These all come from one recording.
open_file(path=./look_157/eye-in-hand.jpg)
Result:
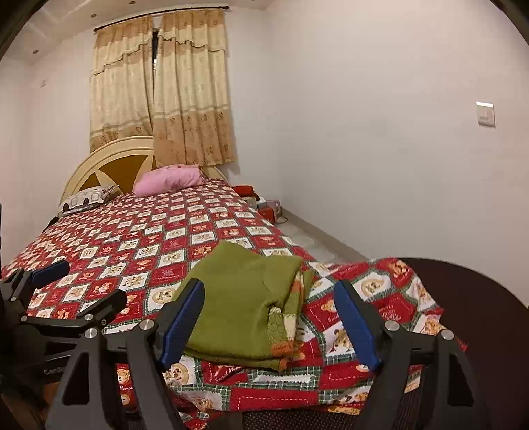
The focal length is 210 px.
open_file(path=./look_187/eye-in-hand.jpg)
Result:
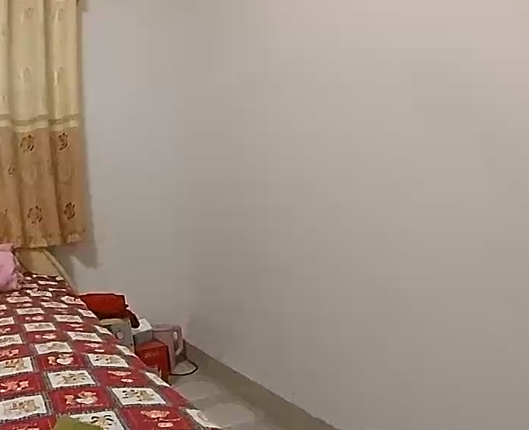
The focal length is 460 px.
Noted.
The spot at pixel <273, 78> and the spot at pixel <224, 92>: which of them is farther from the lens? the spot at pixel <224, 92>
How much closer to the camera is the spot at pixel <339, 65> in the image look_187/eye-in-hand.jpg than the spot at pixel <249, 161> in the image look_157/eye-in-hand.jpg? 2.7 feet
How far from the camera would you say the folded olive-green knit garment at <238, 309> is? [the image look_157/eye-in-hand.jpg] 0.9 feet
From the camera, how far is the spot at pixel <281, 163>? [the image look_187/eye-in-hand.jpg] 5.3 feet
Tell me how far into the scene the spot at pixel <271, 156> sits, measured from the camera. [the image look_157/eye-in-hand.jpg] 7.4 feet
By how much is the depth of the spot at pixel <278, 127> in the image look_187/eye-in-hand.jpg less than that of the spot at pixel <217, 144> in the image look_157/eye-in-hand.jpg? 1.0 feet
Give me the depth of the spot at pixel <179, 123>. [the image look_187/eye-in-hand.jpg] 7.6 feet
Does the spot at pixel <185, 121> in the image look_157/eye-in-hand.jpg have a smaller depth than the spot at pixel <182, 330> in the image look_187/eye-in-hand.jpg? yes
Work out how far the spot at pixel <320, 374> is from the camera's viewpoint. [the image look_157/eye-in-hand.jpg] 0.6 feet
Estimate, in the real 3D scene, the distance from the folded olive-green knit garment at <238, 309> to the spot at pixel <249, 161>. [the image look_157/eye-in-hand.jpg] 6.7 feet
